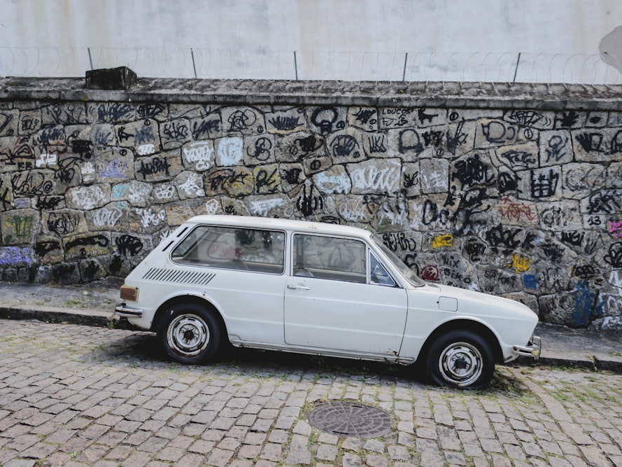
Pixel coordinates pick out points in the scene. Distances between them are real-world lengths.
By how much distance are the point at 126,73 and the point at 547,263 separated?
289 inches

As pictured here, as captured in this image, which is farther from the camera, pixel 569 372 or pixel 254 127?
pixel 254 127

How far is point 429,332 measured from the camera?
17.4 feet

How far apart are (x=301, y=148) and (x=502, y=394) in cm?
482

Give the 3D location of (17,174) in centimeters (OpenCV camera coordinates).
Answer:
(-484, -97, 895)

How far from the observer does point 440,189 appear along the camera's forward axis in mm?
8310

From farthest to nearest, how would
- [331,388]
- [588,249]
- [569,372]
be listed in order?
[588,249] → [569,372] → [331,388]

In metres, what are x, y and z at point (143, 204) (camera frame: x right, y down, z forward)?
(-2.72, -0.47, 8.79)

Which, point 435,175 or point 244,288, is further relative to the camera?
point 435,175

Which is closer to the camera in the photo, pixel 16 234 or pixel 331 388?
pixel 331 388

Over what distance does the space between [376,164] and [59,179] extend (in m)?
5.18

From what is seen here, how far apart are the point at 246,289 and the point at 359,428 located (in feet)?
6.27

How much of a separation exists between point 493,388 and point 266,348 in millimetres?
2366

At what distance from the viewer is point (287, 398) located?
4732mm

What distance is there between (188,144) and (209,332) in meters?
4.12

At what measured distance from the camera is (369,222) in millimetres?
8427

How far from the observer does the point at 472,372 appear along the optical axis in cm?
532

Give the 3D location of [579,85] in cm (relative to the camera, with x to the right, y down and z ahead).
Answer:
(432, -238, 851)

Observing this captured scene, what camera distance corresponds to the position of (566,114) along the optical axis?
8042mm

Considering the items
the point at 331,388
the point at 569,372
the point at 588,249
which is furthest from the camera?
the point at 588,249

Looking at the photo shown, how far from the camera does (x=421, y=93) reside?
8.55 meters

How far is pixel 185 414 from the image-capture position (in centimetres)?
426

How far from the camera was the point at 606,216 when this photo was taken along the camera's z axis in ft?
26.1
